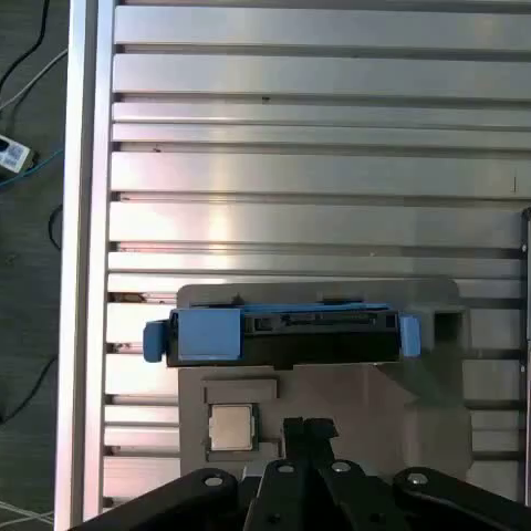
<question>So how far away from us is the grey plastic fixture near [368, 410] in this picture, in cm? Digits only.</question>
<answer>33.2</answer>
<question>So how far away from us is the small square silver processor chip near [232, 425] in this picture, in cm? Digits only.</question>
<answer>32.3</answer>
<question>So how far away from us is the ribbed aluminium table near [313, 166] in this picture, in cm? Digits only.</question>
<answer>34.8</answer>
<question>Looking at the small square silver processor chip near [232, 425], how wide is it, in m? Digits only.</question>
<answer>0.037</answer>
